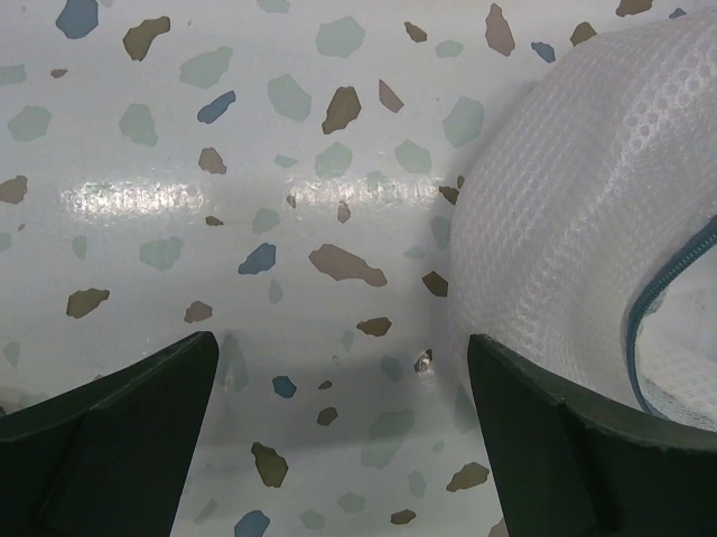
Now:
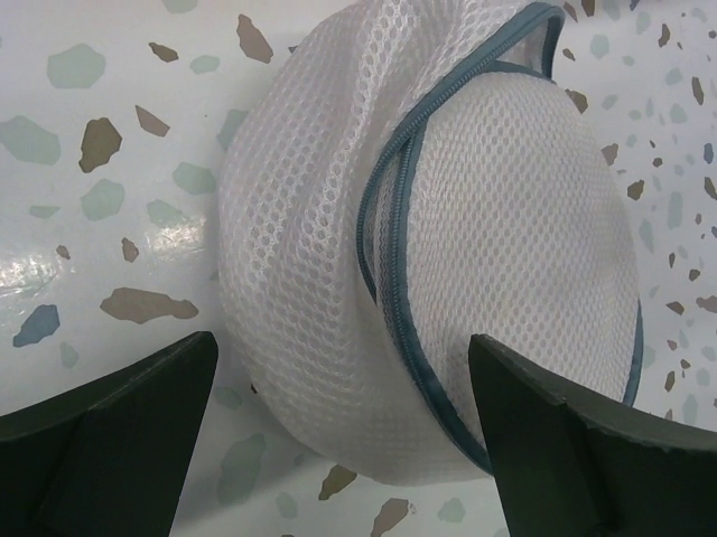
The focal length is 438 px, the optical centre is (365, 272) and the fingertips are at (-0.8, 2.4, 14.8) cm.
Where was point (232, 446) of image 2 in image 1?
[384, 414]
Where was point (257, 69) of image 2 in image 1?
[495, 61]
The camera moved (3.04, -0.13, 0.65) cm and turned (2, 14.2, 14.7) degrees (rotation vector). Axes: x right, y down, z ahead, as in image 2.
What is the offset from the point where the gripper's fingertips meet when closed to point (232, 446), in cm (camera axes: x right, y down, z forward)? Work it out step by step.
Match in image 1: (384, 414)
Lens distortion: small
With the camera's turn undone = (384, 414) rotated by (-2, -14.2, -14.7) degrees = (314, 437)
Disparity in x = 314 − 232 = 82 px
Pixels from centre = 314 − 365 = -51 px
Depth = (focal length × move right − pixels from centre × move ahead) ÷ disparity = (438 × 3.04 − (-51) × 0.65) ÷ 82 = (1331.52 − (-33.15)) ÷ 82 = 1364.67 ÷ 82 = 16.6 cm
Right of the camera = (x − centre x) × depth ÷ focal length = (232 − 365) × 16.6 ÷ 438 = -5.0 cm
Down from the camera = (y − centre y) × depth ÷ focal length = (446 − 272) × 16.6 ÷ 438 = 6.6 cm
From the fingertips = (right, down, depth) − fingertips = (-5.0, 6.6, 16.6) − (-0.8, 2.4, 14.8) = (-4.2, 4.2, 1.8) cm
Between the fingers? no
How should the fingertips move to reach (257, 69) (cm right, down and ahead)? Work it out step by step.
Match in image 1: (495, 61)
Lens distortion: small
With the camera's turn undone = (495, 61) rotated by (-2, -14.2, -14.7) degrees = (330, 73)
Disparity in x = 330 − 257 = 73 px
Pixels from centre = 330 − 365 = -35 px
Depth = (focal length × move right − pixels from centre × move ahead) ÷ disparity = (438 × 3.04 − (-35) × 0.65) ÷ 73 = (1331.52 − (-22.75)) ÷ 73 = 1354.27 ÷ 73 = 18.6 cm
Right of the camera = (x − centre x) × depth ÷ focal length = (257 − 365) × 18.6 ÷ 438 = -4.6 cm
Down from the camera = (y − centre y) × depth ÷ focal length = (69 − 272) × 18.6 ÷ 438 = -8.6 cm
From the fingertips = (right, down, depth) − fingertips = (-4.6, -8.6, 18.6) − (-0.8, 2.4, 14.8) = (-3.8, -11.0, 3.8) cm
Between the fingers? no
